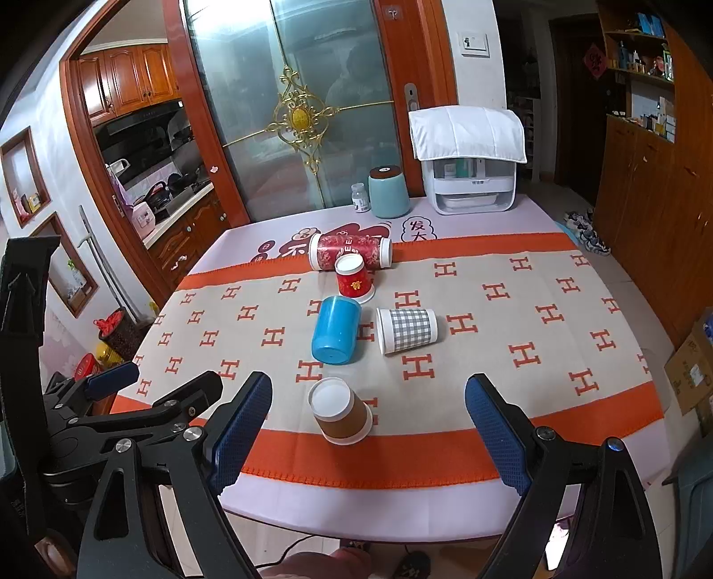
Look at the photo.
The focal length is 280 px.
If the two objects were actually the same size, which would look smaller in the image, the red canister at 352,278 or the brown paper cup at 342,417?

The red canister

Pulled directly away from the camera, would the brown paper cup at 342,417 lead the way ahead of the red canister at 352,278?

No

